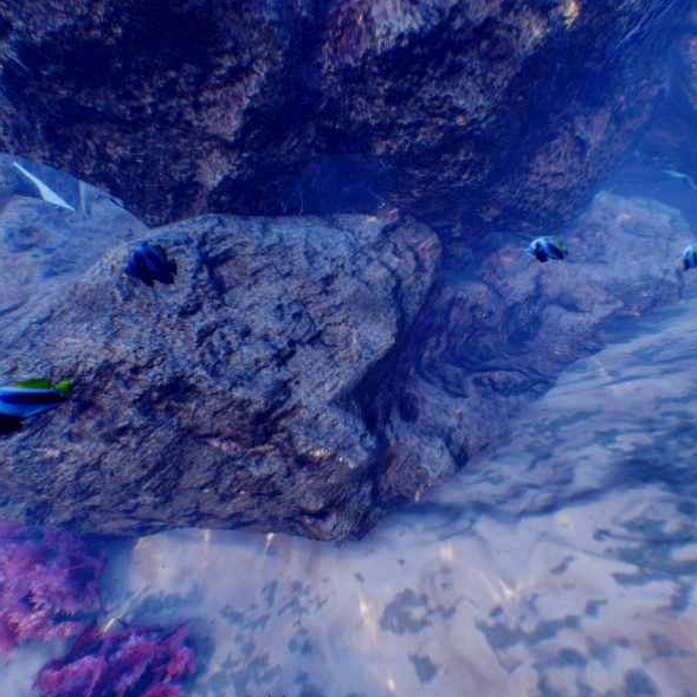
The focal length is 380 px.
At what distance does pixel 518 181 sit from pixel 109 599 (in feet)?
24.4

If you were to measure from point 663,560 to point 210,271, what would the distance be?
14.1 ft

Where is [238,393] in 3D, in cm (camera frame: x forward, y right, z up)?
(369, -108, -44)

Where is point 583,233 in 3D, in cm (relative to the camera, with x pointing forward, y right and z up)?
(768, 471, 231)

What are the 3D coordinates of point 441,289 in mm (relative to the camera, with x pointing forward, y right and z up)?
(5752, 1406, 902)

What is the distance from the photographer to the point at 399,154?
3.94m

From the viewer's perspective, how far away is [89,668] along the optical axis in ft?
12.5

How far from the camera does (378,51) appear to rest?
322cm

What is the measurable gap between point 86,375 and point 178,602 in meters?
3.01

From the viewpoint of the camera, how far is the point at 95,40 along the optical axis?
2651 mm

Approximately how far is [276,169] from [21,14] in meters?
2.03

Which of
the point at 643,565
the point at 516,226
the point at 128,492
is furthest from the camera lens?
the point at 516,226

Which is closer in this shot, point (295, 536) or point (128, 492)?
point (128, 492)

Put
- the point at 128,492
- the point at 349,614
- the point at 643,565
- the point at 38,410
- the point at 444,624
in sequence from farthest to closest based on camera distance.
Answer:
the point at 128,492 > the point at 349,614 > the point at 444,624 > the point at 643,565 > the point at 38,410

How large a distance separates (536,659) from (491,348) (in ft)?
16.3

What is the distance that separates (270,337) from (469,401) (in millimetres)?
3046

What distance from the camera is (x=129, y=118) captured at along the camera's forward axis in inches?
122

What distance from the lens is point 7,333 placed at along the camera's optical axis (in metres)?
3.45

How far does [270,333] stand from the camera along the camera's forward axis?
151 inches

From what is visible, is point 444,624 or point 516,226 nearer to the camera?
point 444,624

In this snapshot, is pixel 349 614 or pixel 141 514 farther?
pixel 141 514

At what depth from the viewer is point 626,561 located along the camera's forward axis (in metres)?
2.85

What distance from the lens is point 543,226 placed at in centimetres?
585
